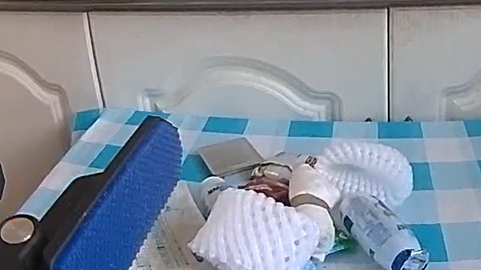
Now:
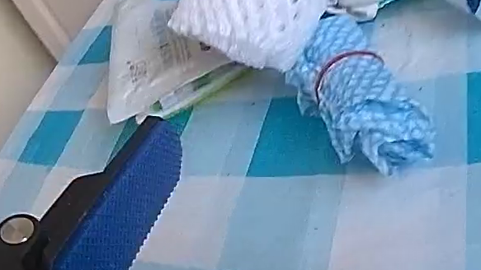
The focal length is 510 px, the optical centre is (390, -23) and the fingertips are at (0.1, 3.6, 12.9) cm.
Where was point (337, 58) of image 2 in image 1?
out of view
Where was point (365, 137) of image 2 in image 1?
out of view
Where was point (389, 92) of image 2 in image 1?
out of view
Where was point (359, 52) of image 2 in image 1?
out of view
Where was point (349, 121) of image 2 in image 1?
out of view
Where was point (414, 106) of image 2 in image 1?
out of view
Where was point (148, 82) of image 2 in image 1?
out of view
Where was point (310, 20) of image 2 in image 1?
[299, 267]
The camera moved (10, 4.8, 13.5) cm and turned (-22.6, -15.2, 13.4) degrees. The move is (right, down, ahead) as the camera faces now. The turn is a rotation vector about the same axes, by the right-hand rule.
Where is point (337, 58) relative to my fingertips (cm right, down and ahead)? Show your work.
Match in image 1: out of view, so can't triangulate
Estimated depth ~ 23.9 cm
Right of the camera = (x - centre x) * depth / focal length = (337 - 390) * 23.9 / 510 = -2.5 cm
Down from the camera = (y - centre y) * depth / focal length = (58 - (-23)) * 23.9 / 510 = 3.8 cm
From the fingertips = (right, down, depth) - fingertips = (-2.5, 3.8, 23.9) - (0.1, 3.6, 12.9) = (-2.6, 0.2, 11.0) cm
If I closed now, would that point be between the fingertips? no
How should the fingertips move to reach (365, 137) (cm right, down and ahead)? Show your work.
Match in image 1: out of view, so can't triangulate
Estimated depth ~ 20.3 cm
Right of the camera ~ -1.0 cm
Down from the camera ~ 6.6 cm
From the fingertips = (right, down, depth) - fingertips = (-1.0, 6.6, 20.3) - (0.1, 3.6, 12.9) = (-1.1, 3.0, 7.4) cm
If I closed now, would that point be between the fingertips? no
